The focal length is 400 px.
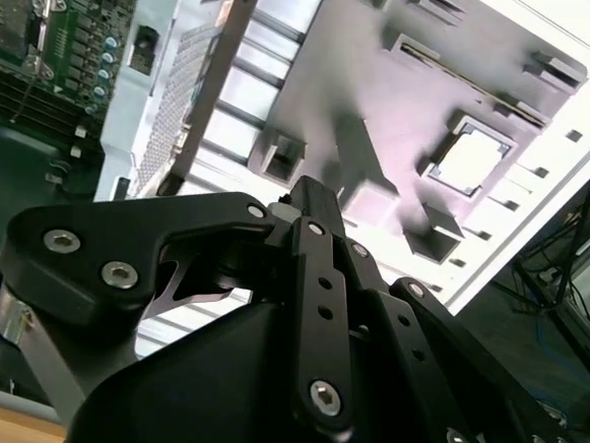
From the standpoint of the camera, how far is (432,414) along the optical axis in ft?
0.23

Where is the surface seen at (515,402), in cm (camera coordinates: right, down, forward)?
(4.8, 4.0, 8.8)

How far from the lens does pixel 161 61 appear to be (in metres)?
0.18

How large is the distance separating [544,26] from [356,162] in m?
0.19

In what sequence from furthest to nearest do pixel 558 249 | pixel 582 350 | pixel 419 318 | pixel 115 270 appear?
pixel 558 249 → pixel 582 350 → pixel 419 318 → pixel 115 270

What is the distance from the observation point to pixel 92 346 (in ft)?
0.23

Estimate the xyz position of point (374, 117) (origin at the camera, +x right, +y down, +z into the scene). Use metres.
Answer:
(0.068, -0.090, 0.351)

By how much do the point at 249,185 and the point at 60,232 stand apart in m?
0.32

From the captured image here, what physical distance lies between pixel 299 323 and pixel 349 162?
0.23 m

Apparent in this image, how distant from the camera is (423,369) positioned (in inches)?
3.23

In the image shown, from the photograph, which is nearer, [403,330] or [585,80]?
[403,330]

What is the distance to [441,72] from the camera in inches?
13.05

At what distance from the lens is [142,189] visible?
0.27m

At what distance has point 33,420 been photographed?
2.704ft

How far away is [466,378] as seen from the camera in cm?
9.8

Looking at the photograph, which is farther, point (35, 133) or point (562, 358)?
point (562, 358)

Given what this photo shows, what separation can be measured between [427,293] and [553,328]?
6.048 feet
